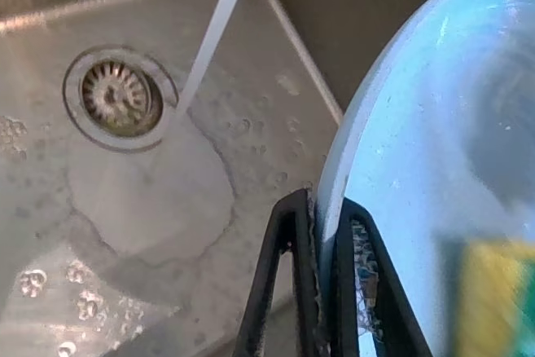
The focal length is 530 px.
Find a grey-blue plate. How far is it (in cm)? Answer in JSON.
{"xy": [509, 138], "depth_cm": 18.4}
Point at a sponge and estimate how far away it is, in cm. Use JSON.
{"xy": [527, 286], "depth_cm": 18.1}
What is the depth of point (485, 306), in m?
0.178
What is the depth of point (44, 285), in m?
0.458
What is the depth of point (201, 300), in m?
0.523
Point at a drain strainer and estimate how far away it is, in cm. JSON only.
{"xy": [118, 89], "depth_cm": 52.4}
